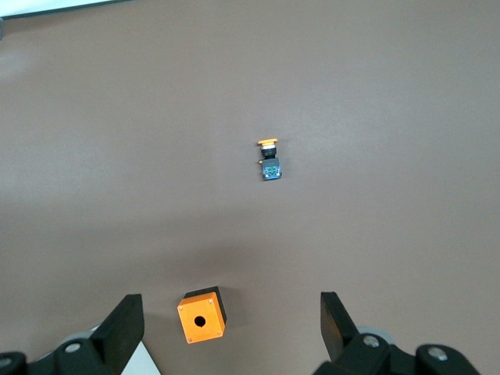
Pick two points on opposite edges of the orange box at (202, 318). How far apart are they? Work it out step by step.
Actual span ≈ 9.5 cm
Endpoints: (196, 290), (208, 339)
Apparent span = √((208 − 196)² + (339 − 290)²) = 50 px
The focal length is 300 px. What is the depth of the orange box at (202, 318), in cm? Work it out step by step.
Depth = focal length × actual span ÷ apparent span = 300 × 9.5 ÷ 50 = 57.0 cm
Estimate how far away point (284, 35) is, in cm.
58.4
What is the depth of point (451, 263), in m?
0.60
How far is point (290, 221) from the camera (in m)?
0.61
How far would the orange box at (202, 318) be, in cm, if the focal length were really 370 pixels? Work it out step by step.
Depth = focal length × actual span ÷ apparent span = 370 × 9.5 ÷ 50 = 70.3 cm
